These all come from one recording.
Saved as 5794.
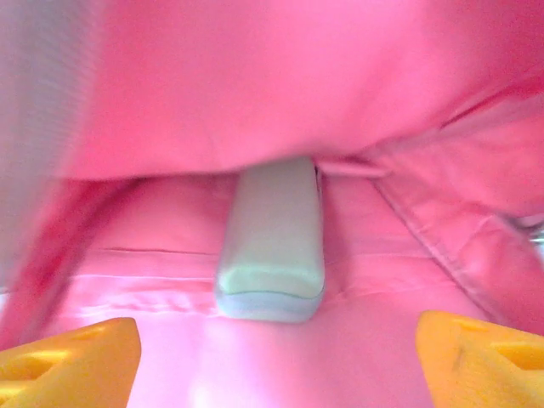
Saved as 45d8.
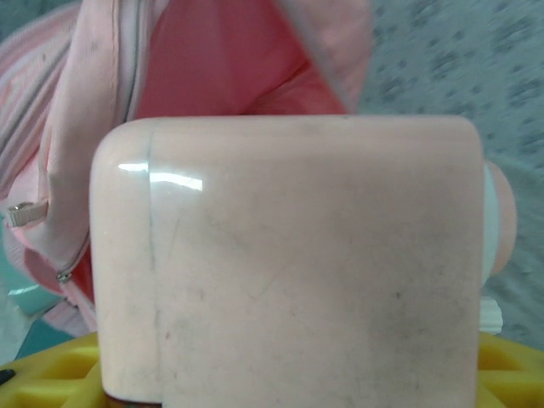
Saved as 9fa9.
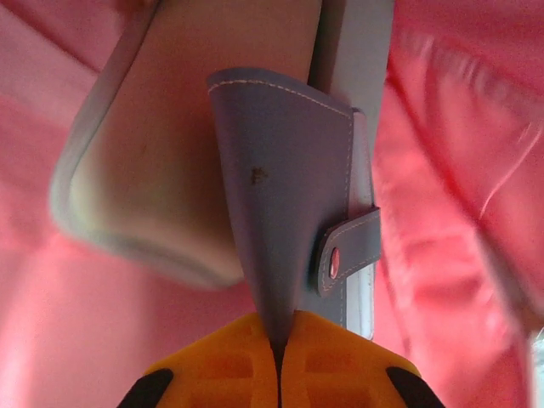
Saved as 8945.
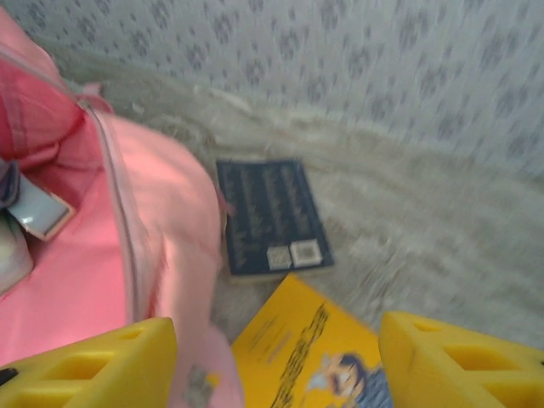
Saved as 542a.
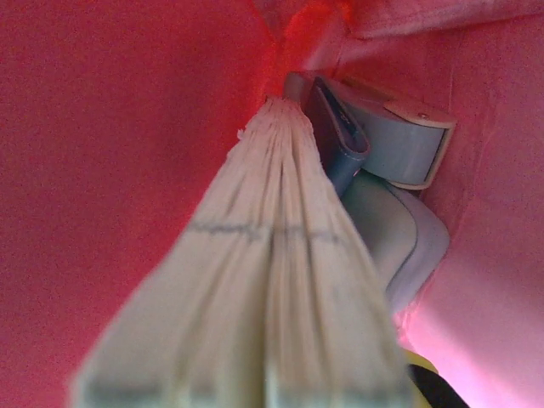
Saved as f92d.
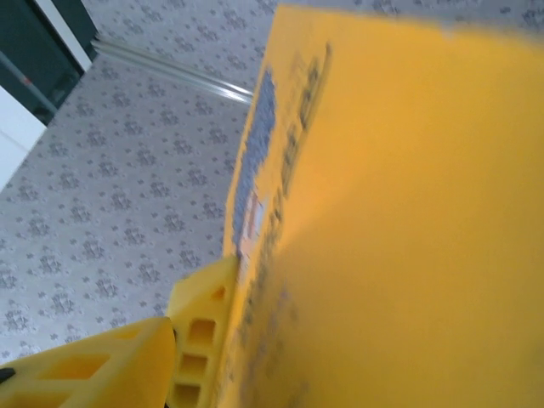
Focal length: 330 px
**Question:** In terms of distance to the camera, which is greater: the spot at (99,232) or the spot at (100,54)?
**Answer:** the spot at (100,54)

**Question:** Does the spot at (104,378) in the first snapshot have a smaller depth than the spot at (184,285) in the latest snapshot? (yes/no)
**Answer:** yes

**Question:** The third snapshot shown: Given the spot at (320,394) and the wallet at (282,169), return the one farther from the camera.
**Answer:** the wallet at (282,169)

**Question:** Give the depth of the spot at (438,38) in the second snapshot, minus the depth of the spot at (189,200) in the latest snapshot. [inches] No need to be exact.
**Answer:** -10 inches

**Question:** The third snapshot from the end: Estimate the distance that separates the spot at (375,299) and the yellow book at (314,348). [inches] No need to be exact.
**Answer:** 4 inches

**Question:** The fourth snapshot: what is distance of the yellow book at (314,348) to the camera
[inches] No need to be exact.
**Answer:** 13 inches

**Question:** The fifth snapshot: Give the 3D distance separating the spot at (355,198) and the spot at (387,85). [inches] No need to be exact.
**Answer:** 4 inches

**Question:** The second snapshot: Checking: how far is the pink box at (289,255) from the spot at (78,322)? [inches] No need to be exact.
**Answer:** 12 inches

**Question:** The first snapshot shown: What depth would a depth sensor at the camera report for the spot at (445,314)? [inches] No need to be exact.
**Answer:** 3 inches

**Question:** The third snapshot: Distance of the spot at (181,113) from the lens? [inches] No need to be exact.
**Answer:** 4 inches

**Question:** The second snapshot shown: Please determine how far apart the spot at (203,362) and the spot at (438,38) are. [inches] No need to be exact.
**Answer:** 22 inches

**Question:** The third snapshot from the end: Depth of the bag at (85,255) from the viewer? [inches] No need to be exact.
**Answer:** 11 inches

